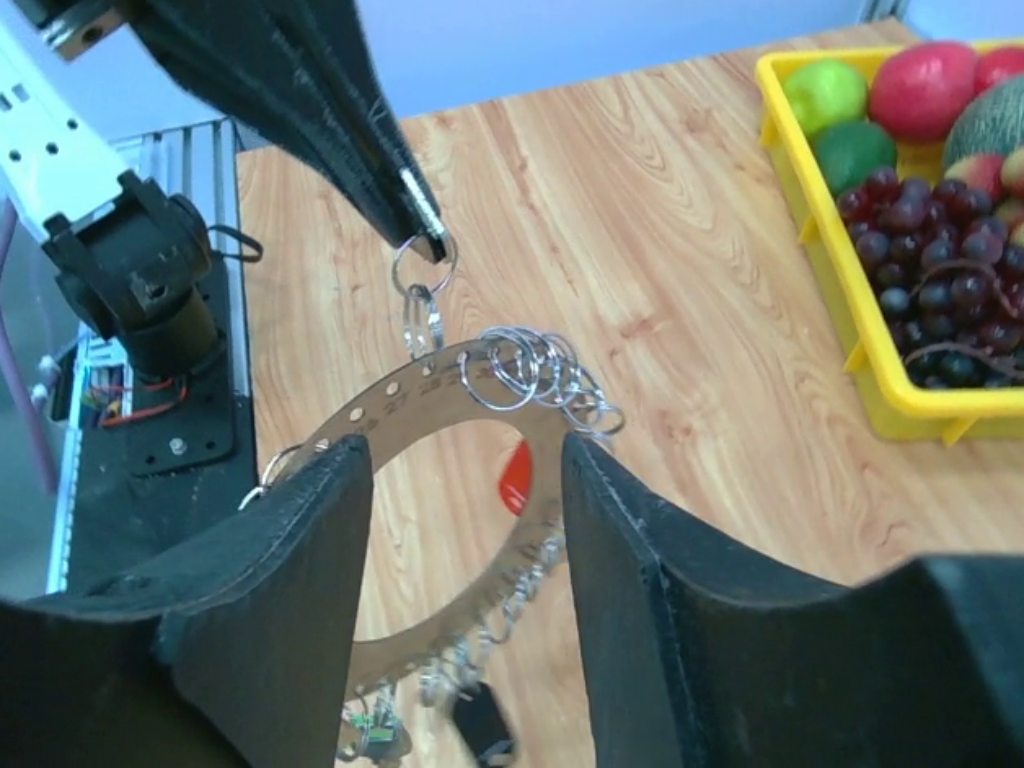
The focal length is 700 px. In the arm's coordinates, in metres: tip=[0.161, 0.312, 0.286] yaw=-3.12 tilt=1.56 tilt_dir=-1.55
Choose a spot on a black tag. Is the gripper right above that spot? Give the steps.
Black tag: at (478, 718)
Spot straight below the gripper: (474, 736)
Offset right in the image ≈ 0.002 m
Offset up in the image ≈ 0.009 m
Image right, in the arm's axes = (cos(yaw), sin(yaw)) = (cos(-3.12), sin(-3.12)) = (-1.000, -0.022)
Image up, in the arm's axes = (-sin(yaw), cos(yaw)) = (0.022, -1.000)
Move = offset right × image right + offset up × image up = 0.002 × (-1.000, -0.022) + 0.009 × (0.022, -1.000) = (-0.002, -0.009) m
New position = tip + move = (0.161, 0.312) + (-0.002, -0.009) = (0.159, 0.303) m
Length of the move = √((-0.002)² + (-0.009)²) = 0.009 m
Lined up (within 0.02 m)? 0.009 < 0.02, so yes
